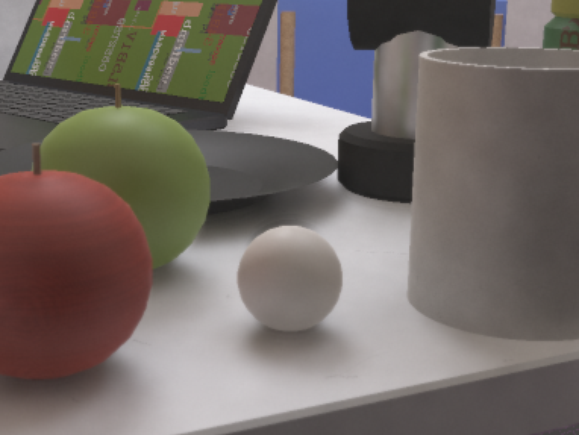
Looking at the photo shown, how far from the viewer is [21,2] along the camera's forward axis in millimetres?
1086

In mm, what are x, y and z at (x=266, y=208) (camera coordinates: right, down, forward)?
(-13, -5, 545)

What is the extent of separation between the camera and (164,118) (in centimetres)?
41.6

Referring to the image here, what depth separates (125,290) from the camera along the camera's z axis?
11.92 inches

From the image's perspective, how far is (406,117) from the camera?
22.32 inches

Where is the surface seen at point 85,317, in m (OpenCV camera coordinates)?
(-0.063, 0.031, 0.293)

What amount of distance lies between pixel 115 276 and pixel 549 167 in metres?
0.16

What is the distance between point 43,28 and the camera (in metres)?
0.98

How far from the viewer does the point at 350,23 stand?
21.95 inches

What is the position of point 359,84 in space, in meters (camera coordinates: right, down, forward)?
(0.133, -0.253, 1.831)

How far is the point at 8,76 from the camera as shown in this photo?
3.256ft

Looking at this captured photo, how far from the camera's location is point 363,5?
0.55 metres

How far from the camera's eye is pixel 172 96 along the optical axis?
2.753 ft
